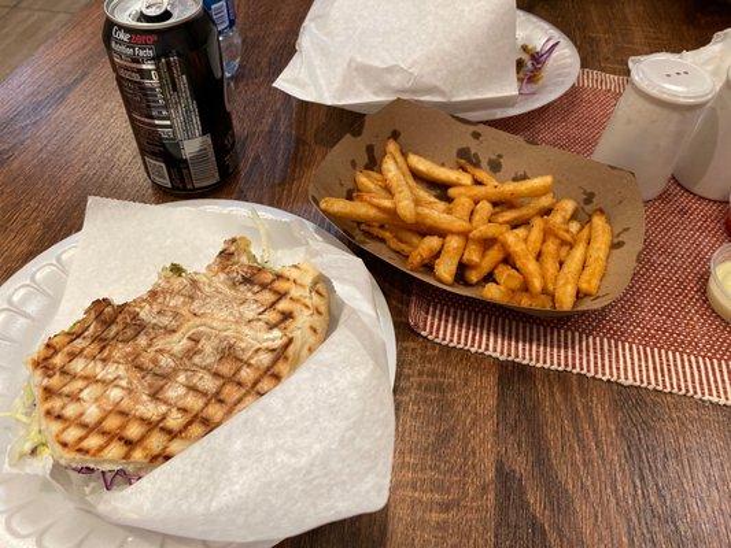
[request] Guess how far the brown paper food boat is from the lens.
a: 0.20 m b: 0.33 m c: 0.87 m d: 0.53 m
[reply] d
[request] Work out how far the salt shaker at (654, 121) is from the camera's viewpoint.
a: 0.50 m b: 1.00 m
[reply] a
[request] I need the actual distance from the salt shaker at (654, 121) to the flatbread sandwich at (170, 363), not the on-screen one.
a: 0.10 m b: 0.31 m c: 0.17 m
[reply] b
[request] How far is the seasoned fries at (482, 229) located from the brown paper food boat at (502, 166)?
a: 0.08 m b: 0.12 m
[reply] a
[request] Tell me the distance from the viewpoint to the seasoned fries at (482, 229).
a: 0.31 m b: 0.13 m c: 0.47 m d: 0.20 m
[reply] c
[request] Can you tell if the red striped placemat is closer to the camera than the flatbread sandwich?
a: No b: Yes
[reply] a
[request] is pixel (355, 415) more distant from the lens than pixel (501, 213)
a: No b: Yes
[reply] a
